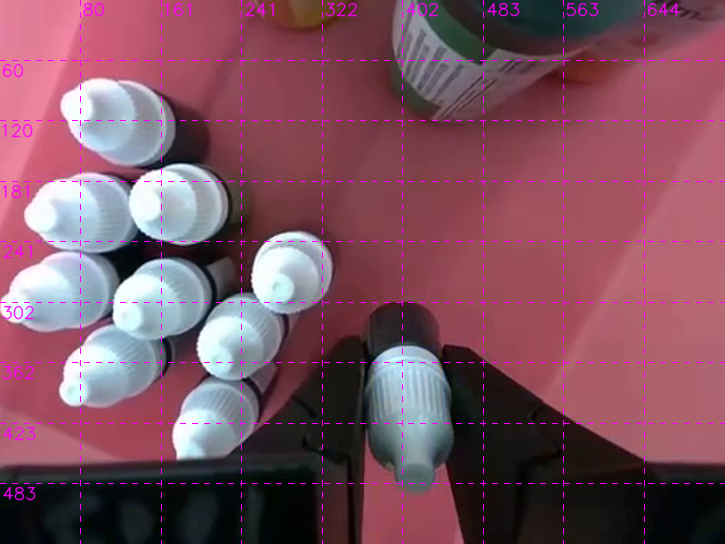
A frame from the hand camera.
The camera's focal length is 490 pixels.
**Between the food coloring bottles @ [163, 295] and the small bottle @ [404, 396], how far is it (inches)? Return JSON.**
{"result_in": 2.5}

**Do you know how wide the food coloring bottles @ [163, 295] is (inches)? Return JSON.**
{"result_in": 0.7}

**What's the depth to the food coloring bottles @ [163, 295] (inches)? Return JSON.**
{"result_in": 4.4}

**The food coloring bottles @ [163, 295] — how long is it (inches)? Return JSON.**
{"result_in": 1.1}

